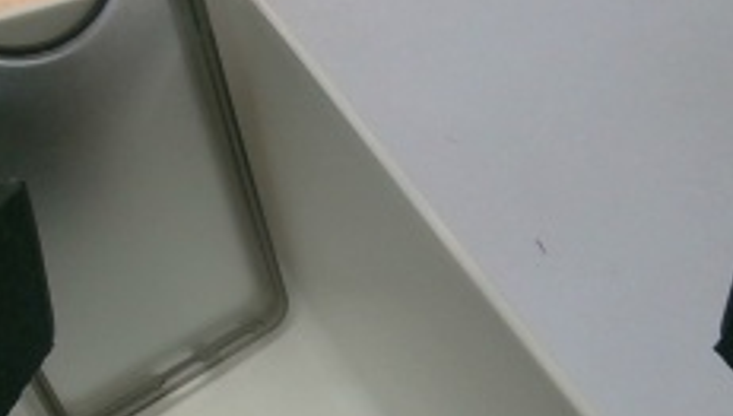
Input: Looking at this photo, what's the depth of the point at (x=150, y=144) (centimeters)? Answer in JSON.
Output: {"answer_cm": 18.9}
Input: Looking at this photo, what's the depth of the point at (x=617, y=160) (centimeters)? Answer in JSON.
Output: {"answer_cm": 30.1}
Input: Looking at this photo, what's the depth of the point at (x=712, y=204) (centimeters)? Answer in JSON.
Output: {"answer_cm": 29.5}
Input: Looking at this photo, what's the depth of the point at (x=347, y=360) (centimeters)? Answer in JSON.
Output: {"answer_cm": 22.0}
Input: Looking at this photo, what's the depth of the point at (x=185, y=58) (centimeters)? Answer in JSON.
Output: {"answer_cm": 18.8}
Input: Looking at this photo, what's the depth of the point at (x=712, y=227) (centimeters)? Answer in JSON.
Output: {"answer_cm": 28.7}
